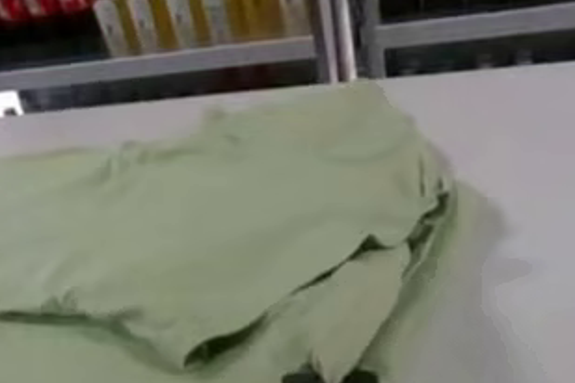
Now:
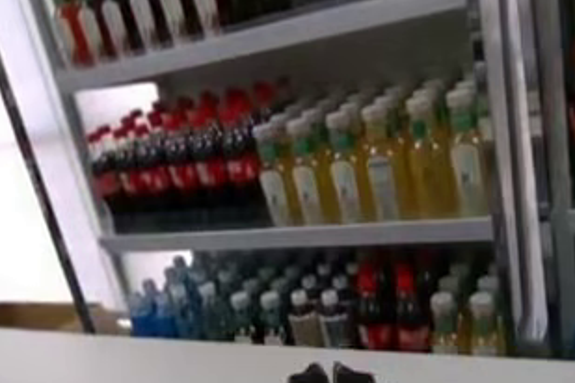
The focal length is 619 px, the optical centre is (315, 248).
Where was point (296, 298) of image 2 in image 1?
hidden
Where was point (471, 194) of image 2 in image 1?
[295, 14]
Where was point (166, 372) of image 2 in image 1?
[37, 129]
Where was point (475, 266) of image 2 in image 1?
hidden
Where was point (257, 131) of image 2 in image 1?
out of view
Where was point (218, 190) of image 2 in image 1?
[50, 22]
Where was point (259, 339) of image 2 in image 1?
hidden
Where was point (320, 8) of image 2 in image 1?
out of view
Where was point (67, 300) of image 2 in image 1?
out of view
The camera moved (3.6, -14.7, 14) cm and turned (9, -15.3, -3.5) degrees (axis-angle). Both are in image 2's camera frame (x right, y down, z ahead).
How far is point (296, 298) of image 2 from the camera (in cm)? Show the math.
Match in image 1: hidden, so can't triangulate
Estimated depth ≈ 121.4 cm
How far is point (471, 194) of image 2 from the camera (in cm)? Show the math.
Match in image 1: (295, 14)
Lens distortion: small
With the camera's turn undone = (295, 14) rotated by (-9, 15.3, 3.5) degrees = (472, 119)
Disparity in y = 119 - 194 = -75 px
Pixels from centre = 119 - 248 = -129 px
Depth = (focal length * move down - pixels from centre * move ahead) / disparity = (619 * (-14.7) - (-129) * 14) / (-75) = (-9099.3 - (-1806)) / (-75) = -7293.3 / (-75) = 97.2 cm
